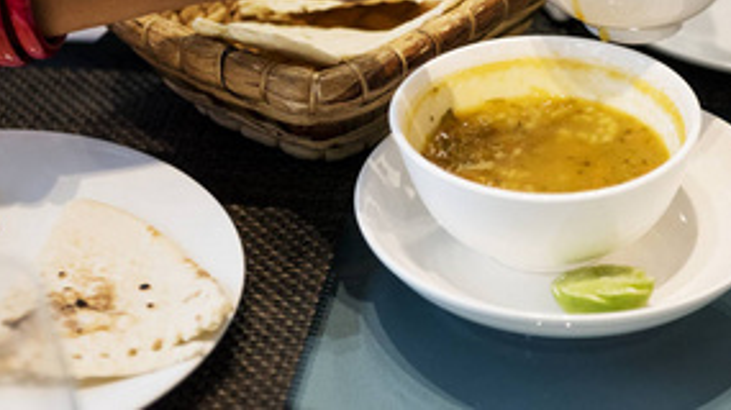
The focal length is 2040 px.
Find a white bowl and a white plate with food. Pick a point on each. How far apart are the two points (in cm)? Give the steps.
White bowl: at (545, 211), depth ≈ 77.7 cm
White plate with food: at (524, 303), depth ≈ 81.0 cm
Offset across the image ≈ 4.0 cm
Depth offset = 81.0 - 77.7 = 3.3 cm
Total distance = √(offset across the image² + depth offset²) = √(4.0² + 3.3²) = 5.2 cm
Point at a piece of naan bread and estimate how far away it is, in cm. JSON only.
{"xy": [332, 37], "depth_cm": 92.3}
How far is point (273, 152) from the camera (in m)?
0.932
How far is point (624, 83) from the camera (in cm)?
86.1
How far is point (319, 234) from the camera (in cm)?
88.2
